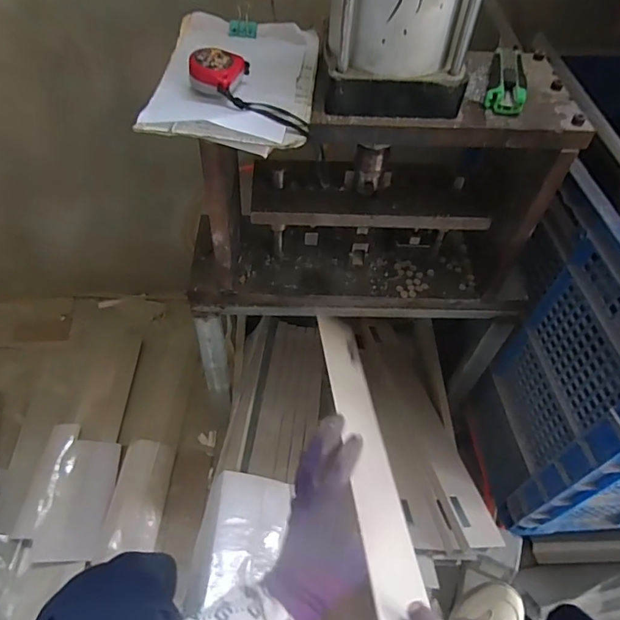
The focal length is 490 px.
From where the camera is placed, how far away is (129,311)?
1224 millimetres

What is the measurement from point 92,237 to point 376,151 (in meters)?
0.787

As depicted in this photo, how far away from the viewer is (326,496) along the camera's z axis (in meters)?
0.453

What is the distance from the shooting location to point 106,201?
1.051 m

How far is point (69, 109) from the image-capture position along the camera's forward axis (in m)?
0.839

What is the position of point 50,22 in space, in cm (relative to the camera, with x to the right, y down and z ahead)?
(-40.5, -44.8, 75.0)

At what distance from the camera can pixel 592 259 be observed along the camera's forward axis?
0.663 metres

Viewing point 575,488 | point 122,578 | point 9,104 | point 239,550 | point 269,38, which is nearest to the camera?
point 122,578

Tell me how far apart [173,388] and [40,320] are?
1.479 feet

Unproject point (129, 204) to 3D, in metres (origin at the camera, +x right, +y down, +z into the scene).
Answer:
(-0.400, -0.232, 1.066)

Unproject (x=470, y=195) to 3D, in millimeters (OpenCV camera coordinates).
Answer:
(216, -154, 672)

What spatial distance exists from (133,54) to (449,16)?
56.0cm

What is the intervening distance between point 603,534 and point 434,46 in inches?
36.11

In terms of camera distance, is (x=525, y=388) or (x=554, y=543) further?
(x=554, y=543)

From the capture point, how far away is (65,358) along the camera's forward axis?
114.5 cm

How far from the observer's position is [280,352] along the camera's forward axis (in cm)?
101.2

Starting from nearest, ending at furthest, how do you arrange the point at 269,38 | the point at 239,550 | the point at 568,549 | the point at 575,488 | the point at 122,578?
the point at 122,578 → the point at 269,38 → the point at 239,550 → the point at 575,488 → the point at 568,549

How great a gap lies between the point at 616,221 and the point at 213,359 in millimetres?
613

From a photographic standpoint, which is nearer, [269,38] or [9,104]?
[269,38]

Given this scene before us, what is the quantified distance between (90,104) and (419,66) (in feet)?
2.018

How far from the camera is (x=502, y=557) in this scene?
33.61 inches

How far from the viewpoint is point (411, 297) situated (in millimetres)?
734

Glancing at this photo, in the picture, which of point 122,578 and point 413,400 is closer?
point 122,578
